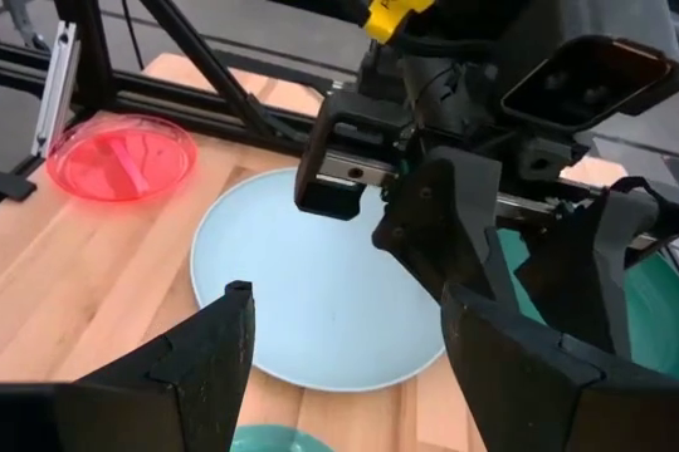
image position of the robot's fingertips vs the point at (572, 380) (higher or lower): higher
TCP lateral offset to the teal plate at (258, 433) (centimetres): left 5.2
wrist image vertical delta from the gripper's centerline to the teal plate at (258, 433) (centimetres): down 18.6
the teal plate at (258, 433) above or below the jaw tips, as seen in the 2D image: below
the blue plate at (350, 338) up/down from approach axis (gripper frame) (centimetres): down 15.8
